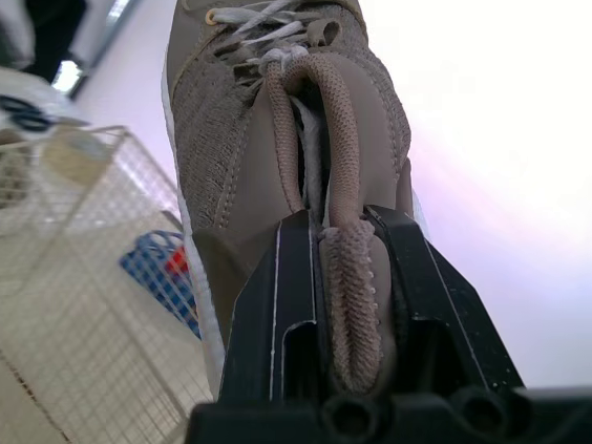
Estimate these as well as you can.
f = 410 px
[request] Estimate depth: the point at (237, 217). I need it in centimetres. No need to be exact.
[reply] roughly 10 centimetres
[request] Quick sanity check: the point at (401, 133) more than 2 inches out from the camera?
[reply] yes
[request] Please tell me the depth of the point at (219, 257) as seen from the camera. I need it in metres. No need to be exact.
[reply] roughly 0.11 metres
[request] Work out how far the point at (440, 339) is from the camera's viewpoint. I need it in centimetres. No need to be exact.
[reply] roughly 6 centimetres
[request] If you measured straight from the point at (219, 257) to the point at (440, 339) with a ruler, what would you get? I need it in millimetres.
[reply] roughly 61 millimetres
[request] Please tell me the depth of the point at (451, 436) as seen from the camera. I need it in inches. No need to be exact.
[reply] roughly 2 inches
